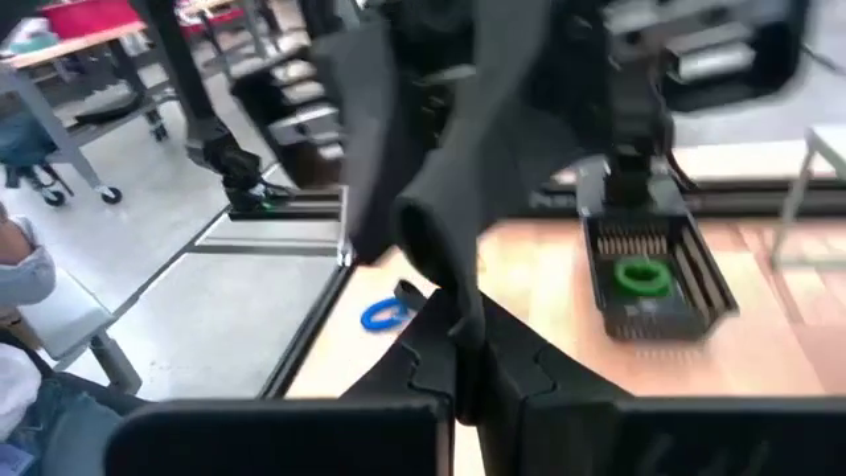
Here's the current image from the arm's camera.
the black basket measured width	127 mm.
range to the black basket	378 mm.
